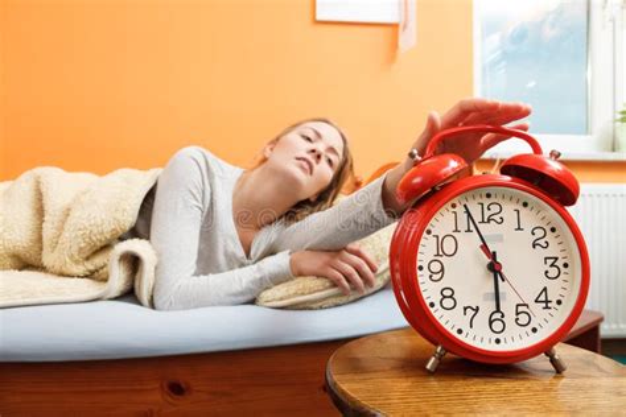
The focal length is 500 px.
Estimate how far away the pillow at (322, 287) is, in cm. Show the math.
Endpoints: (255, 302), (395, 229)
Actual span: about 25.1 cm
Span in pixels = sqrt((395 - 255)^2 + (302 - 229)^2) = 158 px
Depth = focal length * actual span / span in pixels = 500 * 25.1 / 158 = 79.4 cm
